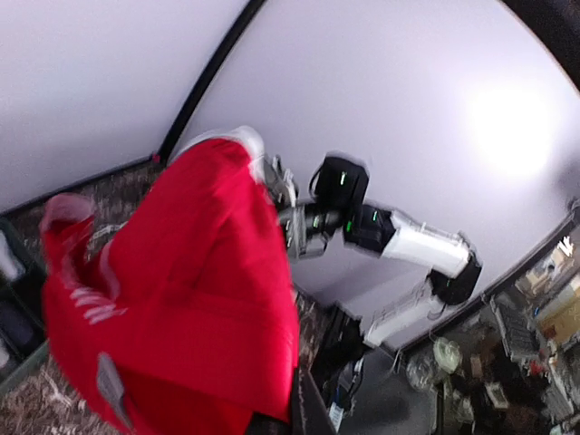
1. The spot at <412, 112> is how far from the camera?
68.3 centimetres
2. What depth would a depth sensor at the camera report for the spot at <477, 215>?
70.8 centimetres
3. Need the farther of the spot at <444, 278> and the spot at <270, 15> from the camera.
The spot at <270, 15>
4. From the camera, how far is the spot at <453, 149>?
67.8 centimetres
